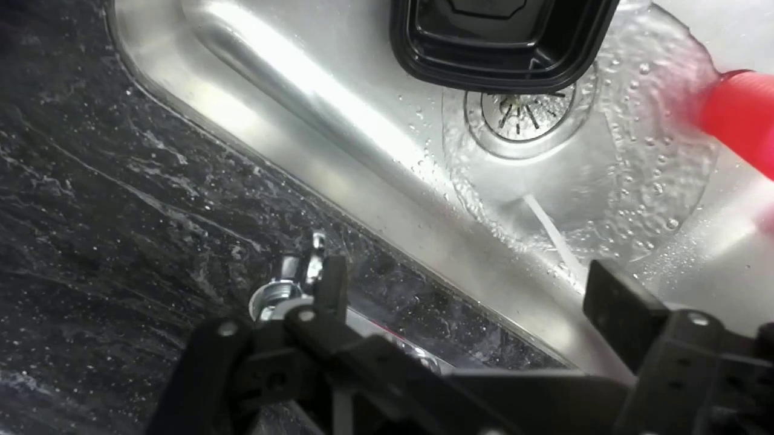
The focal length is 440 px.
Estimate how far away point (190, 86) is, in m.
0.246
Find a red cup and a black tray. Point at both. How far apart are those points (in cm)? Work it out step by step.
Red cup: at (738, 113), depth ≈ 35.4 cm
Black tray: at (485, 46), depth ≈ 34.2 cm
Difference across the image ≈ 21.0 cm
Depth difference = 35.4 − 34.2 = 1.2 cm
Straight-line distance = √(difference across the image² + depth difference²) = √(21.0² + 1.2²) = 21.0 cm
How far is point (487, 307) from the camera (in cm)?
31.5
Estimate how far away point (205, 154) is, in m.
0.231
